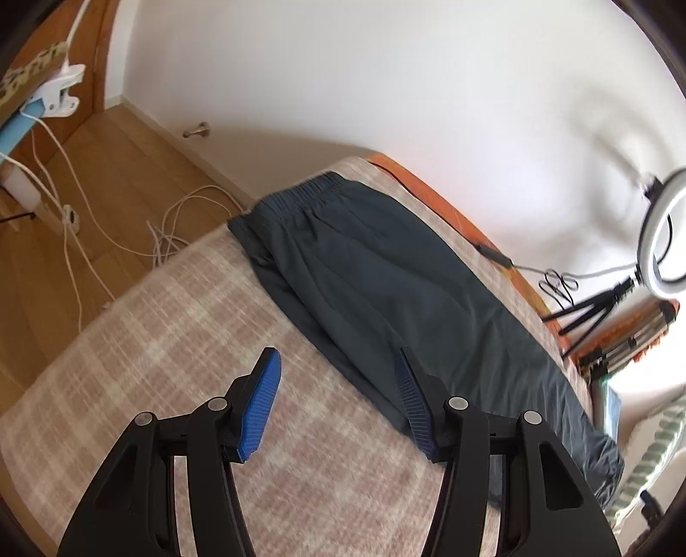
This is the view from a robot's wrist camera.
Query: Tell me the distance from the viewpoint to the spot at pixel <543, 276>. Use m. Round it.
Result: Roughly 0.40 m from the viewpoint.
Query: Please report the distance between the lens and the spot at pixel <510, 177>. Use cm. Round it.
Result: About 34 cm from the camera.
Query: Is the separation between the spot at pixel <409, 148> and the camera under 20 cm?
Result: No
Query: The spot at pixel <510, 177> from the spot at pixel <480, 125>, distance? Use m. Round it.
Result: Roughly 0.10 m in a straight line.
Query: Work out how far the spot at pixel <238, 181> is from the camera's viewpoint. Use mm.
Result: Looks like 662 mm.
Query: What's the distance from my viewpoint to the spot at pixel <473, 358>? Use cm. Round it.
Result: 23 cm, roughly.
